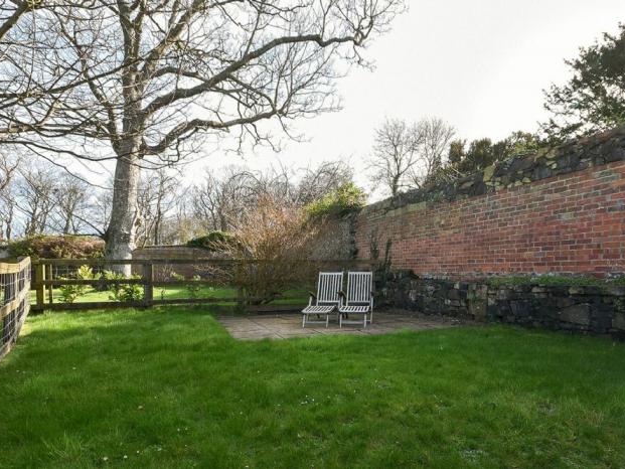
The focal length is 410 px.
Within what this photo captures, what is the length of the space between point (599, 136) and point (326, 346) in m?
4.11

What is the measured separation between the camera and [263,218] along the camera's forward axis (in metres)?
8.26

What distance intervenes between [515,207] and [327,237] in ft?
19.2

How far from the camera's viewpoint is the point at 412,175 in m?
24.7

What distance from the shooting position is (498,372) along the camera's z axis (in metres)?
3.48

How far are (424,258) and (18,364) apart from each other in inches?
256

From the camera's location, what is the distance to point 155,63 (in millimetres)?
3952

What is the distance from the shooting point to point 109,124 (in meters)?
3.67

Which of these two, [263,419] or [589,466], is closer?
[589,466]

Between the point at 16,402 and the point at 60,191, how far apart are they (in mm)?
24777

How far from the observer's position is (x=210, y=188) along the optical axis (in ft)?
97.2

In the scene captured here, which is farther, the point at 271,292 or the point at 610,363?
the point at 271,292

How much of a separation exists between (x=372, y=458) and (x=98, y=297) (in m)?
8.67

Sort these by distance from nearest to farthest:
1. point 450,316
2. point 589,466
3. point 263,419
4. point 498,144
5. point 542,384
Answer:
point 589,466, point 263,419, point 542,384, point 450,316, point 498,144

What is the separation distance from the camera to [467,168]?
24.1 m

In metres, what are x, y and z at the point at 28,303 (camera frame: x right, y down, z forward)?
(-4.46, 1.08, 6.60)

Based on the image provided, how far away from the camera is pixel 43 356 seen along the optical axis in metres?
4.14

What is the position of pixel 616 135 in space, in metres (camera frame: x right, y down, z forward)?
(3.49, -1.14, 4.70)

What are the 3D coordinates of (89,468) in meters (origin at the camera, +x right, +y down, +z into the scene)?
(-1.12, 1.17, 2.10)

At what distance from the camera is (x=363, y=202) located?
11.9 m

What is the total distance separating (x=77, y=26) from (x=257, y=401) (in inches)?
129

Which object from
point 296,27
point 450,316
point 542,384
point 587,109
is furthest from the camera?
point 587,109

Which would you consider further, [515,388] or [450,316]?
[450,316]
